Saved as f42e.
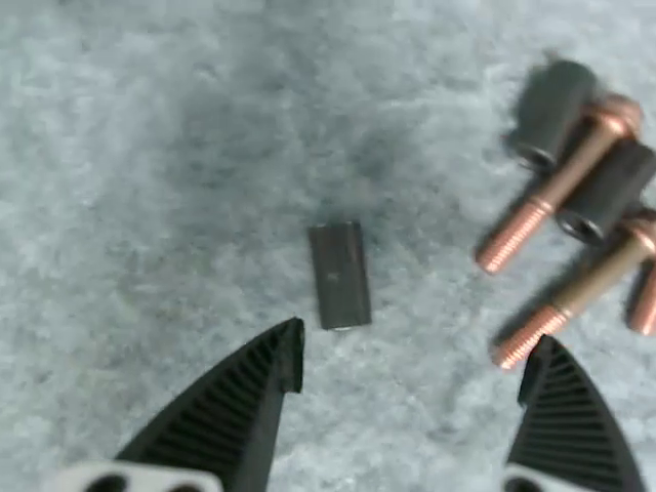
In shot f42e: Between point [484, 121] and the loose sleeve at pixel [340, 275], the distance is 3 in.
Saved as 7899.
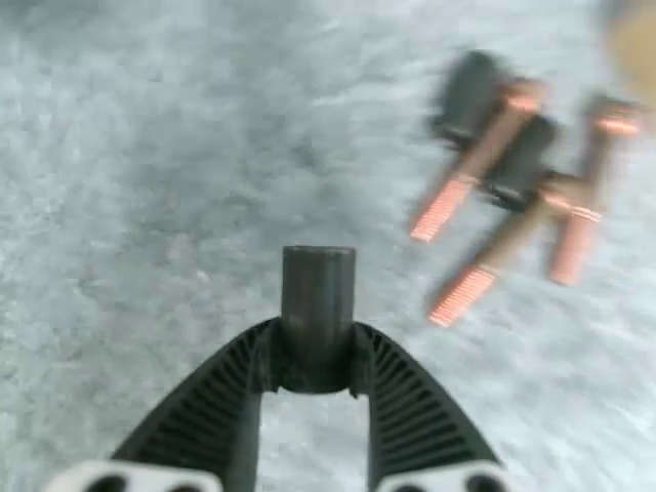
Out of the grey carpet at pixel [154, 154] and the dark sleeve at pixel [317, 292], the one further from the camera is the grey carpet.
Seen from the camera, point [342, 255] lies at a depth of 5 in.
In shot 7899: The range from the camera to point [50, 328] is 6 in.
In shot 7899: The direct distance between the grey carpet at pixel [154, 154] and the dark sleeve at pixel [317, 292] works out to 4 in.
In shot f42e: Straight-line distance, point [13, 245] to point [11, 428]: 2 in.
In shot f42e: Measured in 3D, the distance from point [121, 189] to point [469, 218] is 5 in.
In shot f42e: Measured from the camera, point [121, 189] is 6 in away.
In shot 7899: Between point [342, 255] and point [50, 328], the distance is 5 in.
